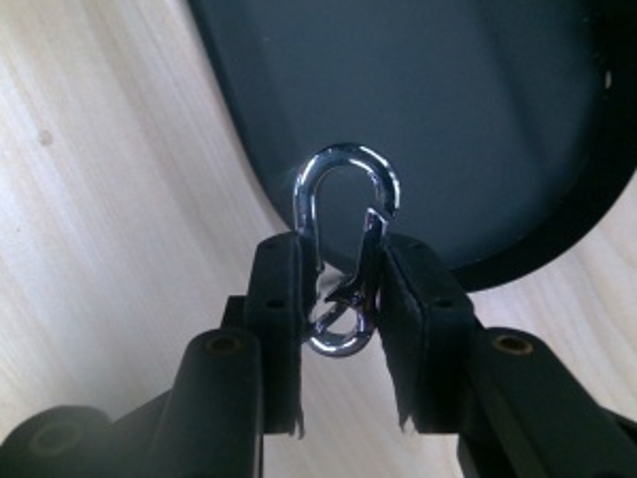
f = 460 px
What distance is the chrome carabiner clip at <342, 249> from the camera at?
20.5 cm
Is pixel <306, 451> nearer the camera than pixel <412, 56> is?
no
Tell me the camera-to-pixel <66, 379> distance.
20.9 cm
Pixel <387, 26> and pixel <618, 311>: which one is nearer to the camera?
pixel <387, 26>
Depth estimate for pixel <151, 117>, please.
18.9 cm
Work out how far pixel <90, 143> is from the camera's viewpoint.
19.0 cm
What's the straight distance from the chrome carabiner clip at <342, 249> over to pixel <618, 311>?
13.6 cm
